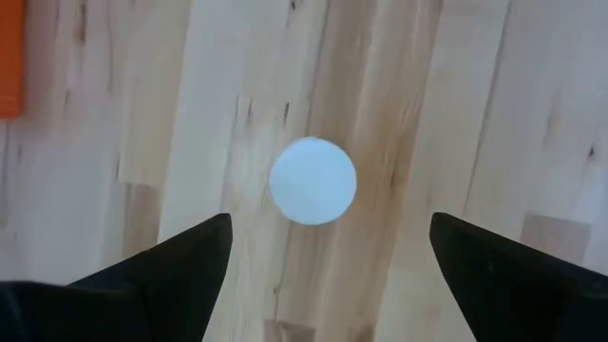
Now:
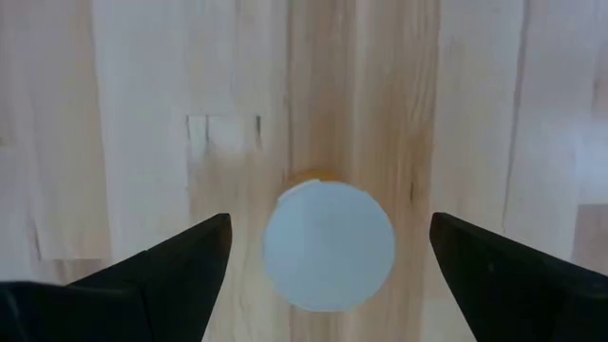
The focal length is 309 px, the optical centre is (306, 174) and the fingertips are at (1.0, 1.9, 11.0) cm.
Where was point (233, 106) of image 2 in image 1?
[270, 95]
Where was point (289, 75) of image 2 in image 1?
[314, 78]
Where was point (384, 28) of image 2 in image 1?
[389, 56]
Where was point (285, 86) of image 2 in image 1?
[310, 86]
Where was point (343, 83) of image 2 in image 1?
[353, 90]
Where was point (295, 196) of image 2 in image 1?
[298, 147]
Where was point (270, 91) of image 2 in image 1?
[299, 87]
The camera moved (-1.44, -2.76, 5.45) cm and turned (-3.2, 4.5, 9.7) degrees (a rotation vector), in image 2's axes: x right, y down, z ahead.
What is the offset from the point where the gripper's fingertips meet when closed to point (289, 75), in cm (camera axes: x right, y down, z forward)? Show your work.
Match in image 1: (314, 78)
Lens distortion: small
Corrected for the turn = (314, 78) rotated by (3.2, -4.5, -9.7) degrees = (272, 61)
Disparity in x = 272 - 289 = -17 px
Pixels from centre = 272 - 306 = -34 px
Depth = (focal length · move right - pixels from centre · move ahead) / disparity = (309 · (-1.44) - (-34) · 5.45) / (-17) = (-444.96 - (-185.3)) / (-17) = -259.66 / (-17) = 15.3 cm
Right of the camera = (x - centre x) · depth / focal length = (289 - 306) · 15.3 / 309 = -0.8 cm
Down from the camera = (y - centre y) · depth / focal length = (75 - 174) · 15.3 / 309 = -4.9 cm
Offset = (right, down, depth) - fingertips = (-0.8, -4.9, 15.3) - (1.0, 1.9, 11.0) = (-1.8, -6.8, 4.3) cm
Is that point where the fingertips would close? no
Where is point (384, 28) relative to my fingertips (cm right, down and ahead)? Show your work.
Match in image 1: (389, 56)
Lens distortion: small
Corrected for the turn = (389, 56) rotated by (3.2, -4.5, -9.7) degrees = (343, 27)
Disparity in x = 343 - 384 = -41 px
Pixels from centre = 343 - 306 = 37 px
Depth = (focal length · move right - pixels from centre · move ahead) / disparity = (309 · (-1.44) - 37 · 5.45) / (-41) = (-444.96 - 201.65) / (-41) = -646.61 / (-41) = 15.8 cm
Right of the camera = (x - centre x) · depth / focal length = (384 - 306) · 15.8 / 309 = 4.0 cm
Down from the camera = (y - centre y) · depth / focal length = (28 - 174) · 15.8 / 309 = -7.5 cm
Offset = (right, down, depth) - fingertips = (4.0, -7.5, 15.8) - (1.0, 1.9, 11.0) = (3.0, -9.4, 4.8) cm
Is that point where the fingertips would close? no
